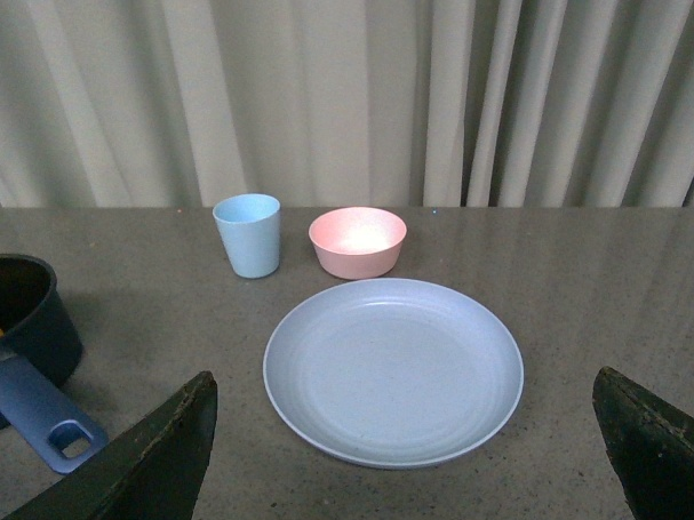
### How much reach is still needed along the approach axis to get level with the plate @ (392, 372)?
24.2 centimeters

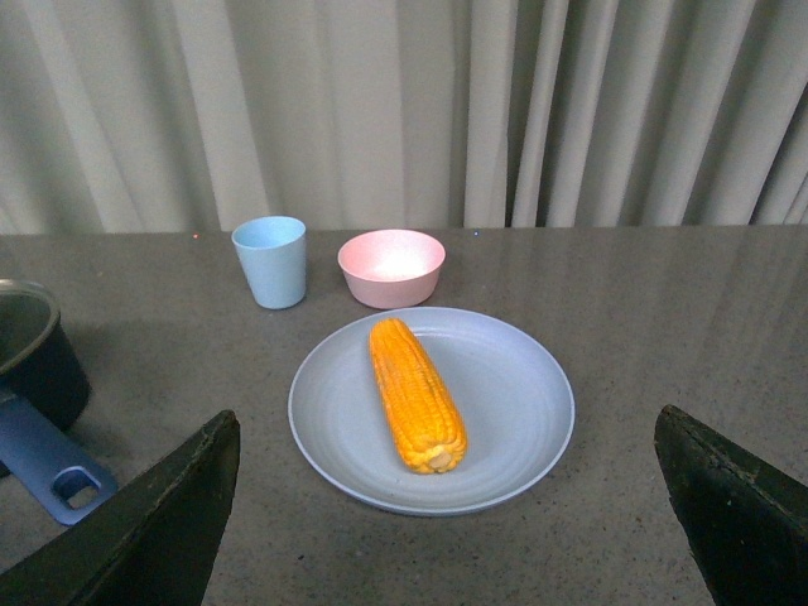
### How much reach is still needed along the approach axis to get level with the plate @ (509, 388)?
26.8 centimeters

